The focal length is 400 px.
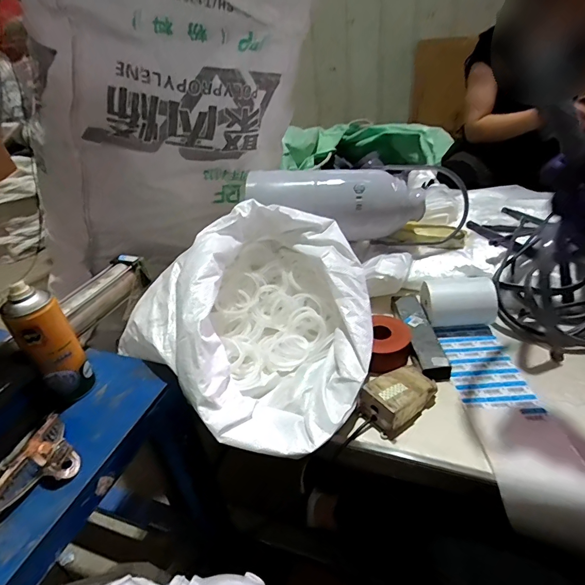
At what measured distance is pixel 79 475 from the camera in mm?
472

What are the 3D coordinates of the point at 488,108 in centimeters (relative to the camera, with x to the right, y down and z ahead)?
(63.6, -59.8, 128.8)

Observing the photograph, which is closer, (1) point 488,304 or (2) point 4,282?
(1) point 488,304

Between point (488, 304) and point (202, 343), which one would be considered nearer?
point (202, 343)

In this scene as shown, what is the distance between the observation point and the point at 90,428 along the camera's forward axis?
1.719 feet

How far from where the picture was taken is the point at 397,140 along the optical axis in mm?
1983

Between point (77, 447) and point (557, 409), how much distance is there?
65.0 cm

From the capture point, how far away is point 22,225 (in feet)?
7.722

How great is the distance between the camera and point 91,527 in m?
1.082

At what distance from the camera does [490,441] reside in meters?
0.526

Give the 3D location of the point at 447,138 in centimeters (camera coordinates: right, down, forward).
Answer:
(72.4, -71.9, 185.5)

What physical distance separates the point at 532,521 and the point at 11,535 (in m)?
0.598

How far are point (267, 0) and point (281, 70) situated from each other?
0.174 m

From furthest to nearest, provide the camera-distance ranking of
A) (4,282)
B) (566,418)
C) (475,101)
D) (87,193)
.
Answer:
(4,282)
(475,101)
(87,193)
(566,418)

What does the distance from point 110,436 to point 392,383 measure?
387mm

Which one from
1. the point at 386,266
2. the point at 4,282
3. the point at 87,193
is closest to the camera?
the point at 386,266

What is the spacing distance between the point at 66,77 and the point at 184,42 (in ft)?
0.780

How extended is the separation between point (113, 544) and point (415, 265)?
1060 mm

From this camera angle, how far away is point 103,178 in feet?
2.735

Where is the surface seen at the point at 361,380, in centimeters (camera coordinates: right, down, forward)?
(9.8, 12.6, 56.4)

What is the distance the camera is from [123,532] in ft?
3.551

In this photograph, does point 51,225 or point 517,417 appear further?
point 51,225

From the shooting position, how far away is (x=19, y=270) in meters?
2.449
